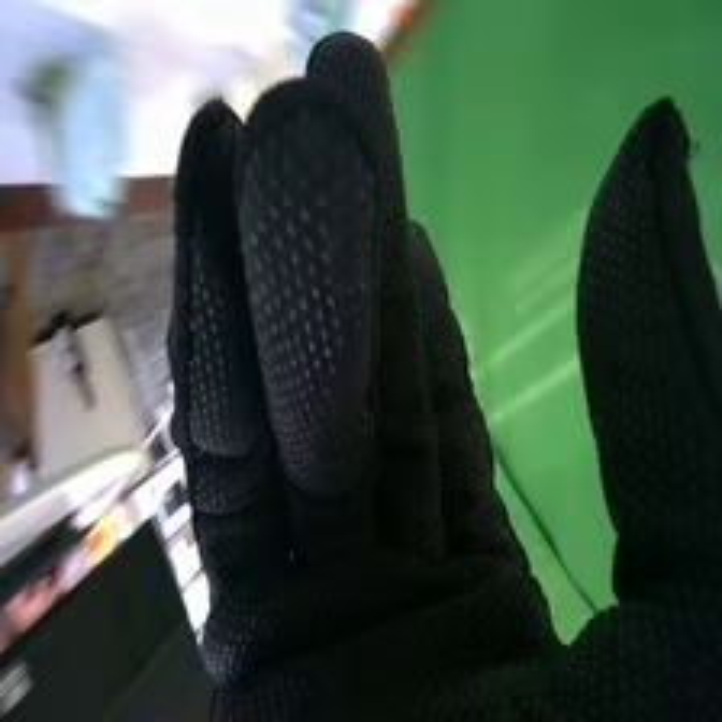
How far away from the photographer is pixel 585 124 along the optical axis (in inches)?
39.70

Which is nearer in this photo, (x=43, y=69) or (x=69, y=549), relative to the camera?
(x=43, y=69)

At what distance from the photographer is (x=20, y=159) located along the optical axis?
0.629ft

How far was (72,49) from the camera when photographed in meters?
0.171

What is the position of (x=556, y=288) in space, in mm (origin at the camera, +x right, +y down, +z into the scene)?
(585, -121, 1109)

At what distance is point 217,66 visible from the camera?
23.8 cm

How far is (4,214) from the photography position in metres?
0.208

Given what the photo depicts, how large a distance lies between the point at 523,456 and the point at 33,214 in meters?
1.281

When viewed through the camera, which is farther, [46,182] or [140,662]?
[140,662]

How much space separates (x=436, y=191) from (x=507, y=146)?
0.785ft

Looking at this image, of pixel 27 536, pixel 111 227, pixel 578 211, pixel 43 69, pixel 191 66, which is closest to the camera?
pixel 43 69

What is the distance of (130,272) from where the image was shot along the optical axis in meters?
2.017

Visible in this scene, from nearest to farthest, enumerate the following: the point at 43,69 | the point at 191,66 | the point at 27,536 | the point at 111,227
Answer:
1. the point at 43,69
2. the point at 191,66
3. the point at 27,536
4. the point at 111,227

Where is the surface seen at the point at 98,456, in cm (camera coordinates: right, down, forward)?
(-48.5, 10.0, 65.8)

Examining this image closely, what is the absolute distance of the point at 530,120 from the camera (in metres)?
1.080

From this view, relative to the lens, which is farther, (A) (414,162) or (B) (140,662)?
(A) (414,162)

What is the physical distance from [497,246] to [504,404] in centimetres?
30.3

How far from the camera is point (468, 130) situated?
46.28 inches

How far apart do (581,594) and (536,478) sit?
0.258 m

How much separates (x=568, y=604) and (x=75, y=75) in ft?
4.780

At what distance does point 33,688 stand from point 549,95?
1.399 m

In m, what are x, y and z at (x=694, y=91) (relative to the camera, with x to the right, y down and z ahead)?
(0.810, -0.369, 0.888)

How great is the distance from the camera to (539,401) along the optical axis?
1183 mm
